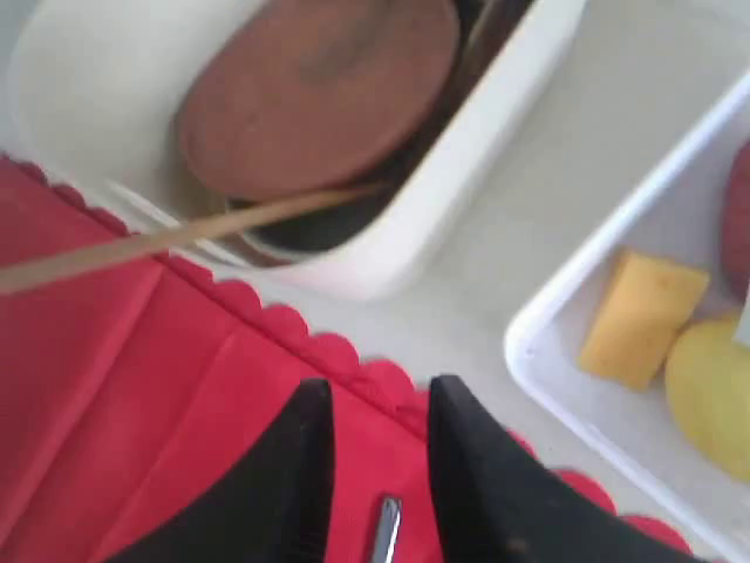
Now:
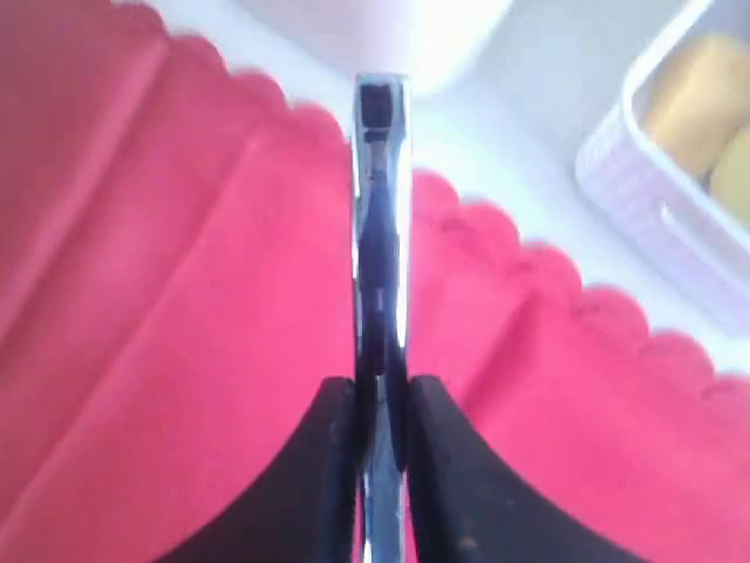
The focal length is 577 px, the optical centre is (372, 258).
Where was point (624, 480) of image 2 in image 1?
out of view
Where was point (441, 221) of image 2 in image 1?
[395, 411]
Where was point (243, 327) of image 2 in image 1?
hidden
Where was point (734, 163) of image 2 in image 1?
[675, 364]
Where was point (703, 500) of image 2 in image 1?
out of view
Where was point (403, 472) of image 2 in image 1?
moved
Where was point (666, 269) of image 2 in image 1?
[630, 463]
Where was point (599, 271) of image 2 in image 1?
[560, 463]
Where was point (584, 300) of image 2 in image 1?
hidden
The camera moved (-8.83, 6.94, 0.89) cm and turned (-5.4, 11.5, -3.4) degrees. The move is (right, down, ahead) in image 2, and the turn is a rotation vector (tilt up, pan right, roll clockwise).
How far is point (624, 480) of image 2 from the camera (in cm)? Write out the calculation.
Match in image 1: out of view, so can't triangulate
Estimated depth ≈ 28.4 cm
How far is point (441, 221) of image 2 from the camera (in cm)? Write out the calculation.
Match in image 1: (395, 411)
Lens distortion: small
Corrected for the turn = (395, 411) rotated by (5.4, -11.5, 3.4) degrees = (272, 353)
Parallax in x = 272 - 441 = -169 px
Pixels from centre = 272 - 372 = -100 px
Depth = (focal length · move right - pixels from centre · move ahead) / parallax = (577 · (-8.83) - (-100) · 0.89) / (-169) = (-5094.91 - (-89)) / (-169) = -5005.91 / (-169) = 29.6 cm
